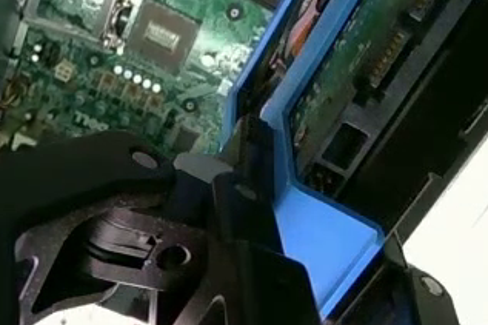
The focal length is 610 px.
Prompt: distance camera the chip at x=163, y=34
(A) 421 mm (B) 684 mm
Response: (A) 421 mm

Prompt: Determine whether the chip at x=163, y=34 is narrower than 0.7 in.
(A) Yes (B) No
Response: (B) No

